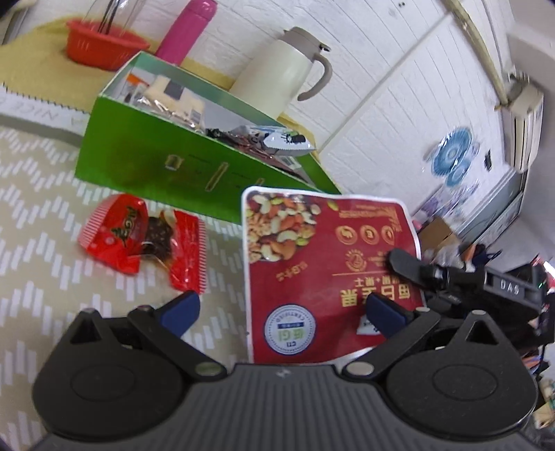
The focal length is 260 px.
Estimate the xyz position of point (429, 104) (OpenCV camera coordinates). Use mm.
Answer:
(554, -486, 806)

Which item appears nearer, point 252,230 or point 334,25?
point 252,230

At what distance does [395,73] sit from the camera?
2.158 feet

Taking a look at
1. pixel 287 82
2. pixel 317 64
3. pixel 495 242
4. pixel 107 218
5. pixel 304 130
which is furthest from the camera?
pixel 495 242

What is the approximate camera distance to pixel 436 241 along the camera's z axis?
4.499ft

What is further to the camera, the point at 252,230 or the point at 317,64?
the point at 317,64

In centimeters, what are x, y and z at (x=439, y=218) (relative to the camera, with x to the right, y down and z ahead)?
(96.8, -7.4, 143.1)

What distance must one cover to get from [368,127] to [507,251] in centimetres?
342.8

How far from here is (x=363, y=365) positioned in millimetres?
60

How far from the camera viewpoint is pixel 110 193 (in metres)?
0.162

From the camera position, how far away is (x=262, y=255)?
0.484ft

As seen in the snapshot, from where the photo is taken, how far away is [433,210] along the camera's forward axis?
1.431 metres

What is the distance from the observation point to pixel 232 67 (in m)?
0.515

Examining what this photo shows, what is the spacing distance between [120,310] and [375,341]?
150mm

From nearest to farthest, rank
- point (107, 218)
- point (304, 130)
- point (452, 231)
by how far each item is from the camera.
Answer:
point (107, 218), point (304, 130), point (452, 231)

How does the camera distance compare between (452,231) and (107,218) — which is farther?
(452,231)

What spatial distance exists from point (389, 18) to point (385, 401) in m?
0.840

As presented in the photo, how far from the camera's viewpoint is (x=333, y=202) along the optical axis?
0.167 meters

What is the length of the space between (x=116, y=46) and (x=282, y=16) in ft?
1.267

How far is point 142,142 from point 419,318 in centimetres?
18.8

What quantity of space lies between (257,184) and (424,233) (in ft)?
4.988

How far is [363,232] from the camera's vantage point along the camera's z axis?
0.164 meters

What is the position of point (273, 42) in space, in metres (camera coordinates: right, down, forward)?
(-0.029, -0.408, 0.453)
